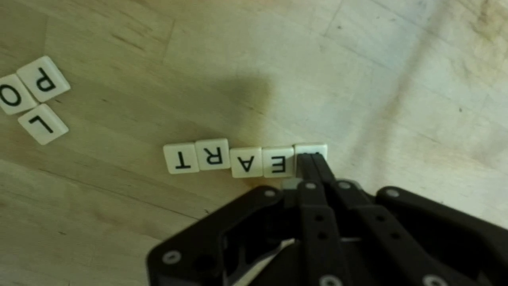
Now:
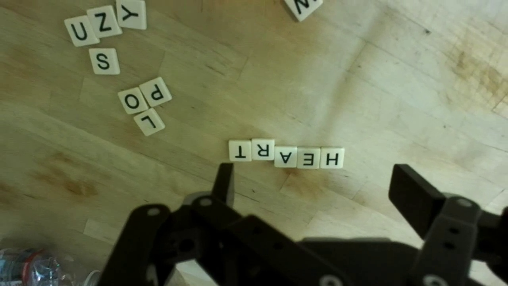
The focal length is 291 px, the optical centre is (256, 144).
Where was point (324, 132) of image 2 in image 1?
[295, 127]
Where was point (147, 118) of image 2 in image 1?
[37, 119]
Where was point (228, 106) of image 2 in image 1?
[156, 96]
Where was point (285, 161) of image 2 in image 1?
[246, 169]
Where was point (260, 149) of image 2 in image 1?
[209, 155]
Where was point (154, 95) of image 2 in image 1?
[41, 84]
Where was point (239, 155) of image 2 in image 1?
[182, 165]
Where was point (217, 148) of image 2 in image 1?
[148, 157]
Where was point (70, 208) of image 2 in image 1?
out of view
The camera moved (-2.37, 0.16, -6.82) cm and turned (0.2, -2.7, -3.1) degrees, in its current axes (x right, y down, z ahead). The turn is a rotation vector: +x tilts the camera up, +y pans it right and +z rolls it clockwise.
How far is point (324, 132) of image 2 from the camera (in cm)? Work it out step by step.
In image 1: (295, 127)
Lens distortion: small
Without the rotation = (295, 127) rotated by (-0.2, 2.7, 3.1) degrees = (310, 130)
Parallax in x = 310 - 324 = -14 px
Pixels from centre = 310 - 256 = 54 px
Depth = (focal length · move right - pixels from centre · move ahead) / parallax = (291 · (-2.37) - 54 · (-6.82)) / (-14) = (-689.67 - (-368.28)) / (-14) = -321.39 / (-14) = 23.0 cm
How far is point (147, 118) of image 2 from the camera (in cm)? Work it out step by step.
In image 1: (37, 119)
Lens distortion: small
Without the rotation = (37, 119) rotated by (-0.2, 2.7, 3.1) degrees = (59, 110)
Parallax in x = 59 - 147 = -88 px
Pixels from centre = 59 - 256 = -197 px
Depth = (focal length · move right - pixels from centre · move ahead) / parallax = (291 · (-2.37) - (-197) · (-6.82)) / (-88) = (-689.67 - 1343.54) / (-88) = -2033.21 / (-88) = 23.1 cm
